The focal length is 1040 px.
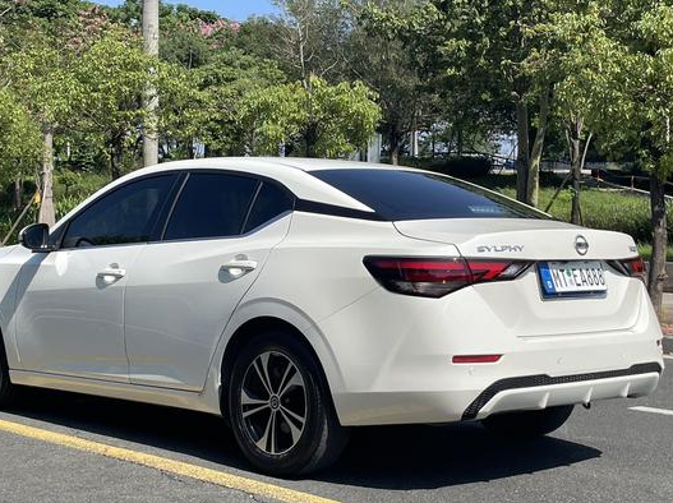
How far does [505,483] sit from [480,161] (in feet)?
152

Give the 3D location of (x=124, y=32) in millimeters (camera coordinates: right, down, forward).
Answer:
(-6007, -6208, 29286)

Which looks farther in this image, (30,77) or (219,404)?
(30,77)

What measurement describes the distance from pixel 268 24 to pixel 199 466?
141ft

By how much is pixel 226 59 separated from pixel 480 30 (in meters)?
19.8

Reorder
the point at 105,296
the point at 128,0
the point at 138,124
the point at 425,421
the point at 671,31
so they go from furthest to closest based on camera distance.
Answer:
the point at 128,0 > the point at 138,124 > the point at 671,31 > the point at 105,296 > the point at 425,421

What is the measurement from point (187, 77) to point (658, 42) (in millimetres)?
11750

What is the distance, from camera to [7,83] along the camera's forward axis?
961 inches

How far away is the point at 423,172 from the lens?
618 cm

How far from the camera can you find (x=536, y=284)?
492 cm

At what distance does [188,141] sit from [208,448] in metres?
17.0

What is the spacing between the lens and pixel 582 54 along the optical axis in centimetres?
1278

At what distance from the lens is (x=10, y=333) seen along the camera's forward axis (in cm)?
659

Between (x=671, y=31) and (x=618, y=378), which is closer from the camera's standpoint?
(x=618, y=378)

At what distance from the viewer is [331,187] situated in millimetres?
5358

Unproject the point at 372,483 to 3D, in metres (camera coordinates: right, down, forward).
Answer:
(0.18, 1.14, 5.15)

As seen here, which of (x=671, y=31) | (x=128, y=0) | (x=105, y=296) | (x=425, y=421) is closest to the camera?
(x=425, y=421)

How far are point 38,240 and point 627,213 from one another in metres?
20.7

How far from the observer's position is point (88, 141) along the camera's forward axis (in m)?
21.8

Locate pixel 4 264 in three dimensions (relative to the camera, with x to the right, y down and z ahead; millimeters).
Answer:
(-2172, 88, 6753)

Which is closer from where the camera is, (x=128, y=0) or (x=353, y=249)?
(x=353, y=249)

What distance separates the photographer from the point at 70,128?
70.2 feet

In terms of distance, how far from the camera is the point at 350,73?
1731 inches
